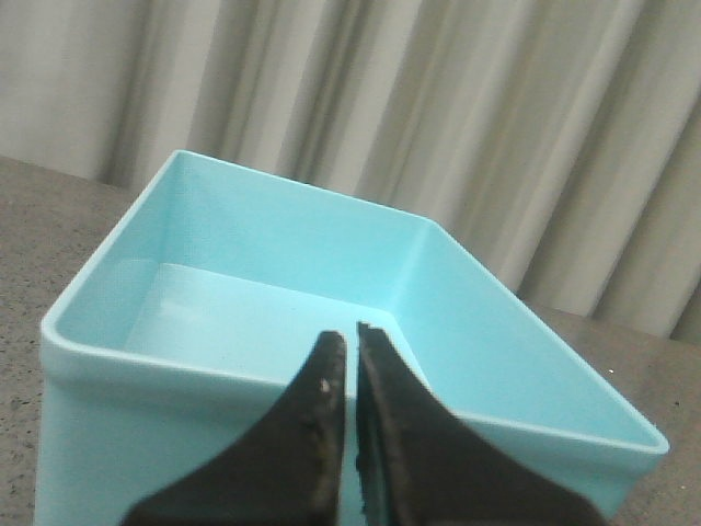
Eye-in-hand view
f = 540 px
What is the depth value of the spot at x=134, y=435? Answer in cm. 17.5 cm from the camera.
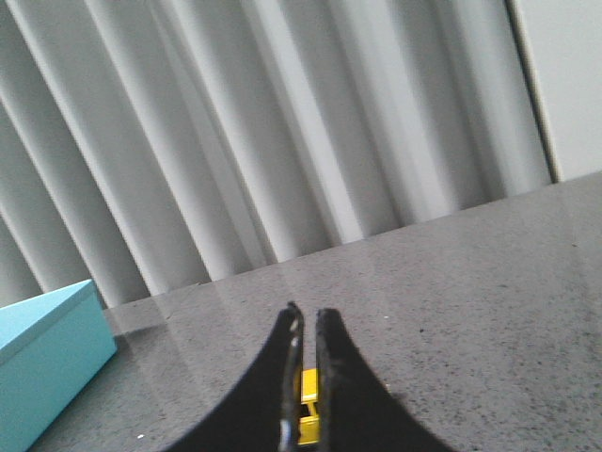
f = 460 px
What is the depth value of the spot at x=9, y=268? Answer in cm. 86.5 cm from the camera.
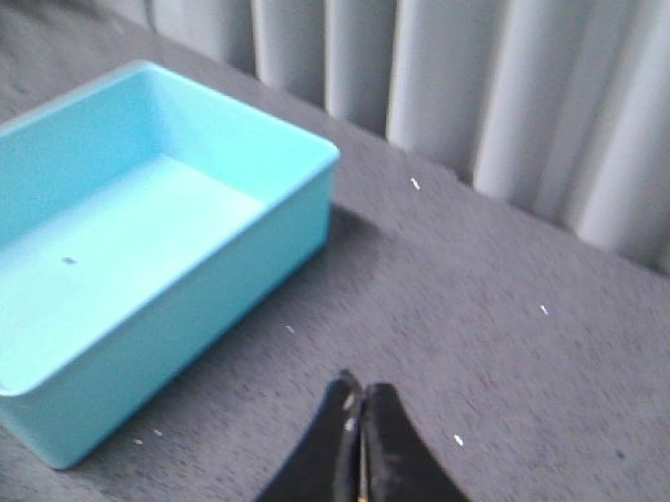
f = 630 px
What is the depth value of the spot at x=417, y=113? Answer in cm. 68.5 cm from the camera.
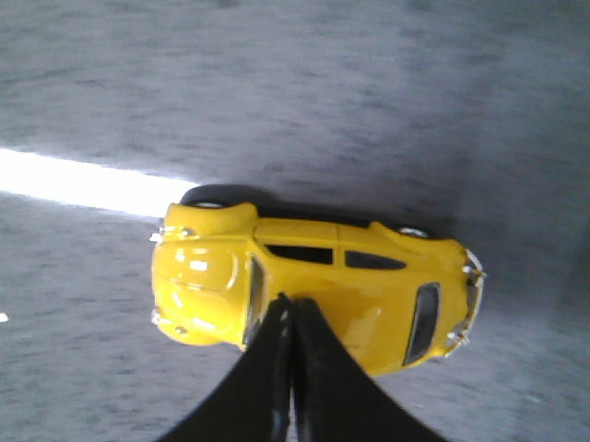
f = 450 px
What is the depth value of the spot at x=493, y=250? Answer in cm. 15.6 cm from the camera.
